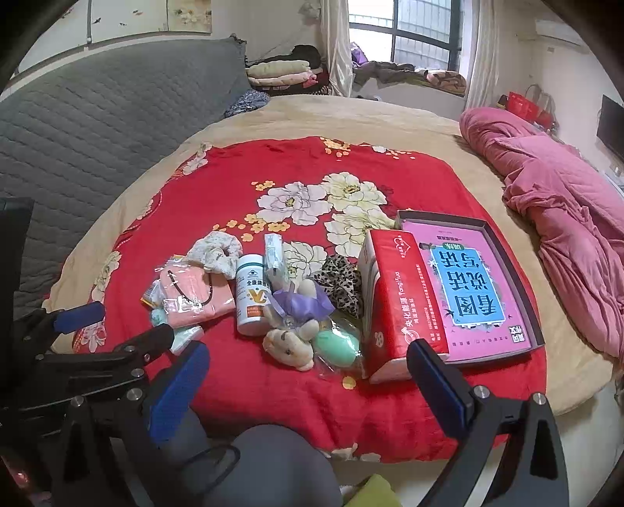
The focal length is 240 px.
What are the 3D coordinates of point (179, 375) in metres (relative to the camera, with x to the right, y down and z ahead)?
(-0.056, 0.044, 0.085)

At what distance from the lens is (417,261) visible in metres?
0.276

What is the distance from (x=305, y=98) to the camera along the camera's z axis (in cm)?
134.0

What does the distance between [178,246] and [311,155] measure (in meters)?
0.445

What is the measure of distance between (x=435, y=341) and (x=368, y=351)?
0.079 meters

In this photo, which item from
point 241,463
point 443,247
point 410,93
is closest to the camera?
point 241,463

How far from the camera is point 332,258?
35.1 centimetres

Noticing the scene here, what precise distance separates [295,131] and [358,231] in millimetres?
639

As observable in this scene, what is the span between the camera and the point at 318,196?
1.672ft

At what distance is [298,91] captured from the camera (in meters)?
1.500

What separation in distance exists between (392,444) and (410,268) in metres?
0.217

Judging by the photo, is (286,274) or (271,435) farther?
(286,274)

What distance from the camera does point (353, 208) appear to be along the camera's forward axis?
483 millimetres

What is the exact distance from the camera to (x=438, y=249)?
0.400 meters

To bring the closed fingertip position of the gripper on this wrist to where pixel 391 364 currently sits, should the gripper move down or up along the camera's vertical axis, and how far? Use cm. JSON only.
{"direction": "down", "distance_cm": 5.2}

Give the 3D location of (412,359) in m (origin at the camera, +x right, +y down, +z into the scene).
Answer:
(0.053, 0.045, 0.111)

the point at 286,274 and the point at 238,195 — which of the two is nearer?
the point at 286,274

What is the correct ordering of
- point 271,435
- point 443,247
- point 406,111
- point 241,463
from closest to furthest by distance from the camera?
point 241,463, point 271,435, point 443,247, point 406,111

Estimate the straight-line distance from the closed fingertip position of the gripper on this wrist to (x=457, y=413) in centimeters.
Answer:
8.6

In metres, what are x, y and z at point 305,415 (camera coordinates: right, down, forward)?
(-0.004, 0.158, 0.231)

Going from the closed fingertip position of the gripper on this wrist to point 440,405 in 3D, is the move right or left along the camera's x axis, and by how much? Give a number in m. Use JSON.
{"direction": "right", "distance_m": 0.054}

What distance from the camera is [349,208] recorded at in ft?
1.591

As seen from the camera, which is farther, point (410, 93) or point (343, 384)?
point (410, 93)

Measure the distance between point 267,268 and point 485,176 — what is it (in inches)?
34.85

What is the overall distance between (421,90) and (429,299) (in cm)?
307.2

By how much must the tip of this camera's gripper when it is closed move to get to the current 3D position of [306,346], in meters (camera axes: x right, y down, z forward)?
(-0.004, 0.044, 0.122)

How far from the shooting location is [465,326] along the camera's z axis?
298mm
